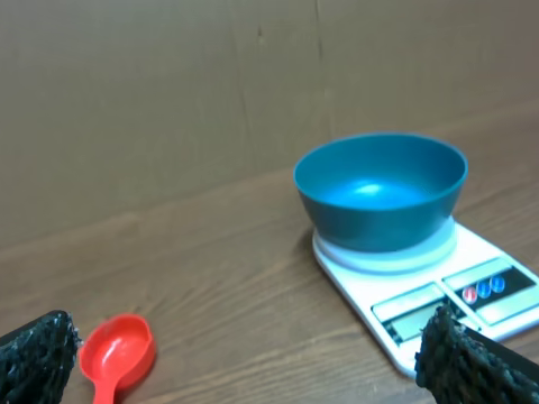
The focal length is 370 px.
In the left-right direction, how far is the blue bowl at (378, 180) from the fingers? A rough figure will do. For the blue bowl at (378, 180): 15 cm right.
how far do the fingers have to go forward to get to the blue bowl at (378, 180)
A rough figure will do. Roughly 34 cm ahead of the tips.
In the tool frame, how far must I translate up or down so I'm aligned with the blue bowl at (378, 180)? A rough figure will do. It's 10 cm down in the gripper's frame.
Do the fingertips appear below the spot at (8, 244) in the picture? Yes.
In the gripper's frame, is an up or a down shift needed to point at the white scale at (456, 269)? Go down.
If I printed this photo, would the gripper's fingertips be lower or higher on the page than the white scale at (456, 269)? In the photo, the gripper's fingertips appear lower than the white scale at (456, 269).
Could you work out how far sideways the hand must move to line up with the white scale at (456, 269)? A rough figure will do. From here, 19 cm right.
